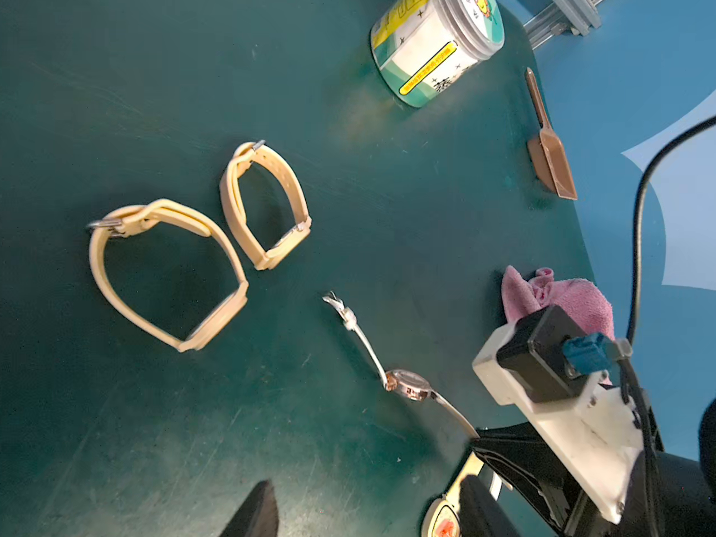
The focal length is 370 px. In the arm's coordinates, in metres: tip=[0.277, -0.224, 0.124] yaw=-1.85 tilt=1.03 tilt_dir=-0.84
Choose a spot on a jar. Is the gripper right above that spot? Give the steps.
Jar: pixel (437, 23)
Going straight down, the gripper lands at: (207, 455)
Gap right in the image ≈ 0.106 m
Gap up in the image ≈ 0.279 m
Image right, in the arm's axes = (cos(yaw), sin(yaw)) = (cos(-1.85), sin(-1.85)) = (-0.276, -0.961)
Image up, in the arm's axes = (-sin(yaw), cos(yaw)) = (0.961, -0.276)
Move = gap right × image right + gap up × image up = 0.106 × (-0.276, -0.961) + 0.279 × (0.961, -0.276) = (0.239, -0.179) m
New position = tip + move = (0.277, -0.224) + (0.239, -0.179) = (0.516, -0.403) m
Distance to move = √(0.239² + (-0.179)²) = 0.299 m
Lined up (within 0.02 m)? 0.299 ≥ 0.02, so no
